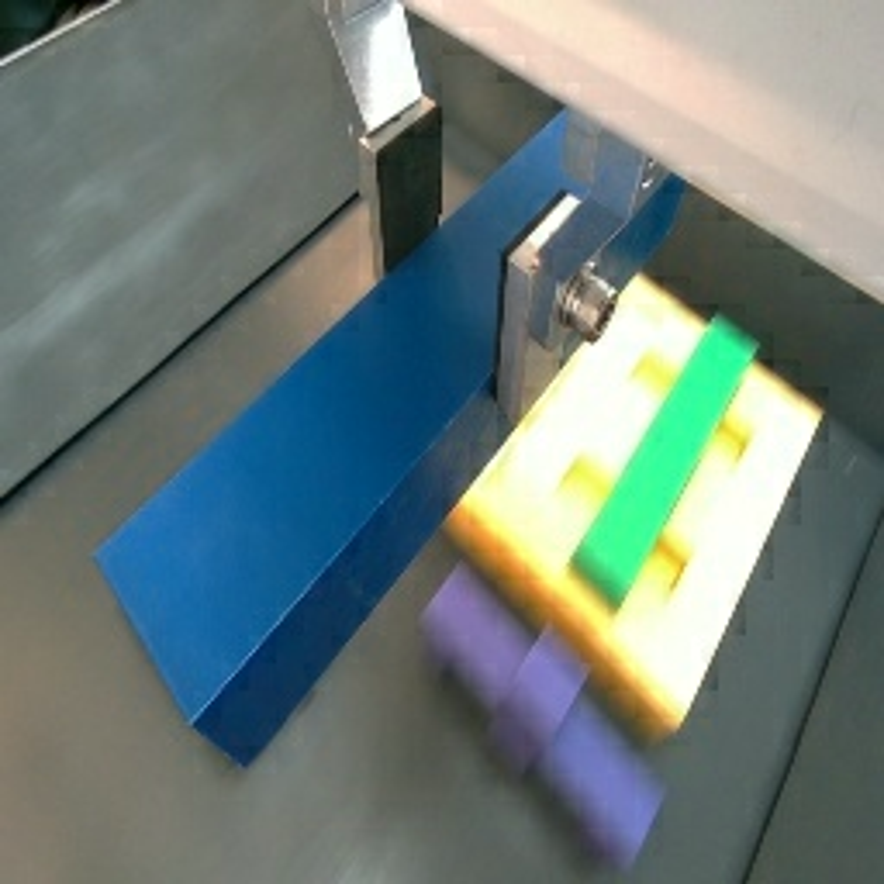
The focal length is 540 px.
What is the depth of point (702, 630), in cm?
35.1
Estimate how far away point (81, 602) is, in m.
0.405
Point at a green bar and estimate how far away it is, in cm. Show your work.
Pixel: (623, 540)
Edges: (594, 586), (734, 328)
Size in pixels = sqrt((734 - 594)^2 + (586 - 328)^2) = 294 px
Physical size: about 20.3 cm
Distance from the camera = focal length * physical size / size in pixels = 540 * 20.3 / 294 = 37.3 cm
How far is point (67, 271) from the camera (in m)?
0.451
